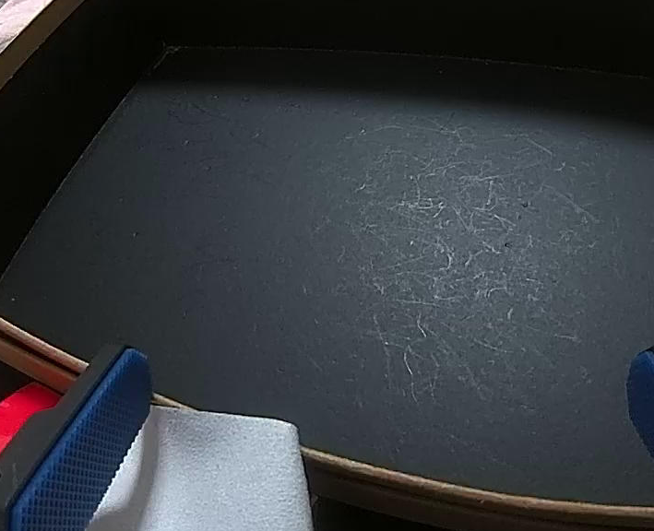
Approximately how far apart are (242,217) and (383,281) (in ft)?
0.23

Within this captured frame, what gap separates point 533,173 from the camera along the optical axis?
21.9 centimetres

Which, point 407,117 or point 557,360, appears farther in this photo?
point 407,117

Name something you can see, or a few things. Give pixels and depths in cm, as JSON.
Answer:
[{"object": "empty black box", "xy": [389, 209], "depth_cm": 22.5}]

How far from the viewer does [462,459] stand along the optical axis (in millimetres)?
168

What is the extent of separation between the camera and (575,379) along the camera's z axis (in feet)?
0.56

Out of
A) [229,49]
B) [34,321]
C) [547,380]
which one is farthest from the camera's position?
[229,49]

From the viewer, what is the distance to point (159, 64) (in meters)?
0.33

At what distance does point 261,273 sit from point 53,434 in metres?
0.14

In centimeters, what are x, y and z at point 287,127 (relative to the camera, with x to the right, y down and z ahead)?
(-1.9, -6.5, 26.6)

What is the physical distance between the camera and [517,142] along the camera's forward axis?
22.9 centimetres

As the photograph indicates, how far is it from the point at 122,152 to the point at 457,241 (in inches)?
7.24

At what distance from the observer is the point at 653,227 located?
7.56 inches

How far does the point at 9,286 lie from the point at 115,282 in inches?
2.74

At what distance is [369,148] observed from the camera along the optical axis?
0.25m

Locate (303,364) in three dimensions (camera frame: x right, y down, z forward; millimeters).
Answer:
(-9, 35, 198)

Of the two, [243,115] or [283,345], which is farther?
[243,115]

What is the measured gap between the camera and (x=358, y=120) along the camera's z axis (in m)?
0.26
